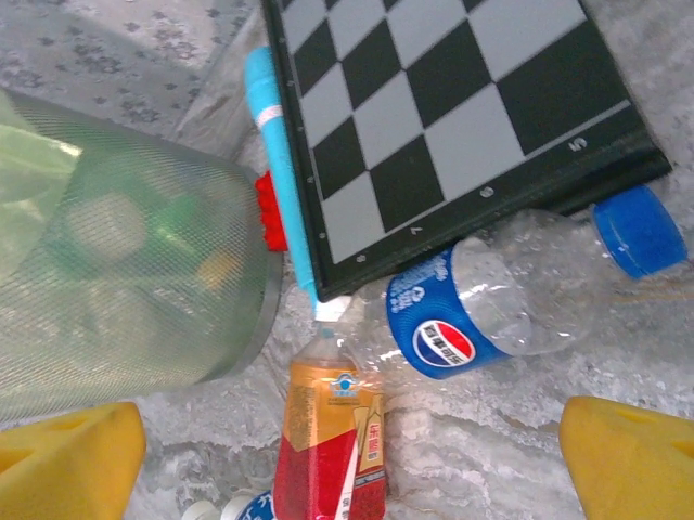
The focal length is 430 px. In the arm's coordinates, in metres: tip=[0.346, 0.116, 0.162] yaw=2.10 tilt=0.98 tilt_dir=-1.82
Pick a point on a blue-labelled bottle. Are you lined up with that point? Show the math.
Blue-labelled bottle: at (488, 313)
Spot straight below the gripper: (582, 373)
Gap right in the picture ≈ -0.014 m
Gap up in the picture ≈ 0.026 m
Picture right, in the arm's axes = (cos(yaw), sin(yaw)) = (cos(2.10), sin(2.10)) = (-0.505, 0.863)
Picture up, in the arm's axes = (-sin(yaw), cos(yaw)) = (-0.863, -0.505)
Move = gap right × picture right + gap up × picture up = -0.014 × (-0.505, 0.863) + 0.026 × (-0.863, -0.505) = (-0.015, -0.025) m
New position = tip + move = (0.346, 0.116) + (-0.015, -0.025) = (0.331, 0.091) m
Length of the move = √((-0.015)² + (-0.025)²) = 0.029 m
Lined up (within 0.02 m)? 0.029 ≥ 0.02, so no
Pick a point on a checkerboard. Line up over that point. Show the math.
Checkerboard: at (434, 118)
Spot straight below the gripper: (582, 373)
Gap right in the picture ≈ -0.039 m
Gap up in the picture ≈ 0.123 m
Picture right, in the arm's axes = (cos(yaw), sin(yaw)) = (cos(2.10), sin(2.10)) = (-0.505, 0.863)
Picture up, in the arm's axes = (-sin(yaw), cos(yaw)) = (-0.863, -0.505)
Move = gap right × picture right + gap up × picture up = -0.039 × (-0.505, 0.863) + 0.123 × (-0.863, -0.505) = (-0.086, -0.096) m
New position = tip + move = (0.346, 0.116) + (-0.086, -0.096) = (0.260, 0.020) m
Length of the move = √((-0.086)² + (-0.096)²) = 0.129 m
Already lined up (within 0.02 m)? 0.129 ≥ 0.02, so no
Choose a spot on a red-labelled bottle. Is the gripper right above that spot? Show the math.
Red-labelled bottle: at (330, 445)
Spot straight below the gripper: (582, 373)
Gap right in the picture ≈ -0.112 m
Gap up in the picture ≈ -0.040 m
Picture right, in the arm's axes = (cos(yaw), sin(yaw)) = (cos(2.10), sin(2.10)) = (-0.505, 0.863)
Picture up, in the arm's axes = (-sin(yaw), cos(yaw)) = (-0.863, -0.505)
Move = gap right × picture right + gap up × picture up = -0.112 × (-0.505, 0.863) + (-0.040) × (-0.863, -0.505) = (0.091, -0.076) m
New position = tip + move = (0.346, 0.116) + (0.091, -0.076) = (0.437, 0.040) m
Length of the move = √(0.091² + (-0.076)²) = 0.119 m
Lined up (within 0.02 m)? 0.119 ≥ 0.02, so no
